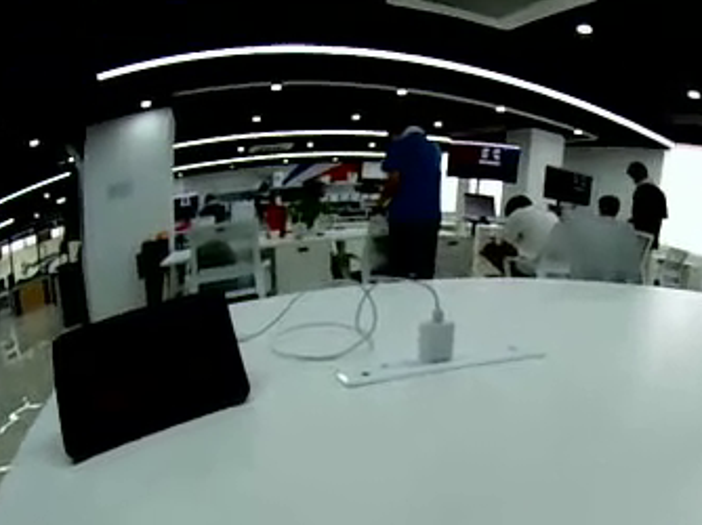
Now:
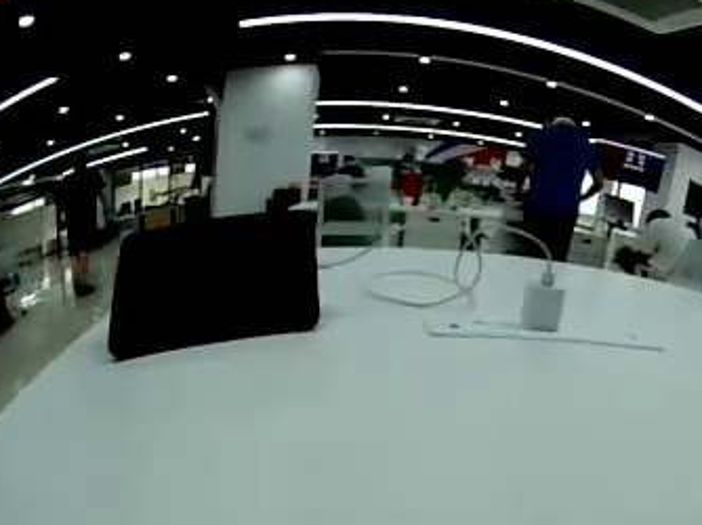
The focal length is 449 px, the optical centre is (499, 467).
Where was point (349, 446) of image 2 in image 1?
[324, 503]
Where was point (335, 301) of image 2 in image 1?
[255, 369]
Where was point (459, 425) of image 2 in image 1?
[401, 466]
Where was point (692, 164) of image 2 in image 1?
[547, 148]
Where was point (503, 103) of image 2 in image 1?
[355, 117]
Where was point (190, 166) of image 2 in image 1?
[56, 232]
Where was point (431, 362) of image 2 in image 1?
[359, 413]
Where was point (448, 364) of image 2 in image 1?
[373, 412]
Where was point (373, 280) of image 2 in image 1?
[280, 339]
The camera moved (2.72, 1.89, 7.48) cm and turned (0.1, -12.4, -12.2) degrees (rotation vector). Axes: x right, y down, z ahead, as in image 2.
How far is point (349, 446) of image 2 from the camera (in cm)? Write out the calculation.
Same point in image 1: (324, 503)
Lens distortion: too large to triangulate
Depth ~ 25.4 cm
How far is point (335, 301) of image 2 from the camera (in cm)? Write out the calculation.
Same point in image 1: (255, 369)
Lens distortion: too large to triangulate
Depth ~ 49.3 cm
